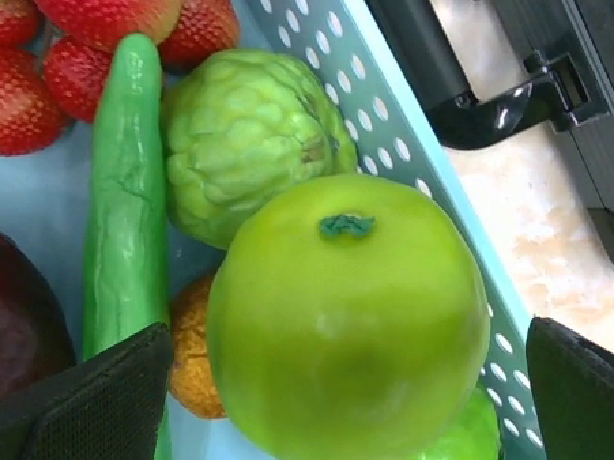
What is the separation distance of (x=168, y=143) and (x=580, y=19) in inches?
6.32

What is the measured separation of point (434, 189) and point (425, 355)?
2.54 inches

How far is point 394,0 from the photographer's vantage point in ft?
0.79

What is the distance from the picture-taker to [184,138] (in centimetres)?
18.2

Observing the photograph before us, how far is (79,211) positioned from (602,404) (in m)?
0.20

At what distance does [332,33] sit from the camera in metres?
0.19

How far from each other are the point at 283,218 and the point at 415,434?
0.208ft

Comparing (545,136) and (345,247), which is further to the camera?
(545,136)

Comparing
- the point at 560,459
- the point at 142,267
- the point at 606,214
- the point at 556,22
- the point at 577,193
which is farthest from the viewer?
the point at 577,193

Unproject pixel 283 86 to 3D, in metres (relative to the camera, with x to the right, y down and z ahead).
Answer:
(-0.007, -0.044, 0.183)

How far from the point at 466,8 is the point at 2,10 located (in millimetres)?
184

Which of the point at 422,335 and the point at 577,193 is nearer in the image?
the point at 422,335

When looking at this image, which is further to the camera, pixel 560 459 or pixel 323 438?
pixel 323 438

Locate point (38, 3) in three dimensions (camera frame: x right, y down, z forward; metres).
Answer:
(-0.074, -0.063, 0.172)

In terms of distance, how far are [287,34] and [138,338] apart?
13.8 cm

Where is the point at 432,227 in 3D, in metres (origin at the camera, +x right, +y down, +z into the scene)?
(0.031, 0.000, 0.146)

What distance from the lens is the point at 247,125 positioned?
178 millimetres

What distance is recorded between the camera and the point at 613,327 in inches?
10.98

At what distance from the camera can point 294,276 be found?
13.7 centimetres

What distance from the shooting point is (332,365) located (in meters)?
0.13

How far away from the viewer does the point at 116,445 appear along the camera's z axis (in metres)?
0.11

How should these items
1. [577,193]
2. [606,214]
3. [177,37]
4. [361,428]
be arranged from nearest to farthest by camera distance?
1. [361,428]
2. [177,37]
3. [606,214]
4. [577,193]

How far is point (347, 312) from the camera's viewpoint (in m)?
0.13
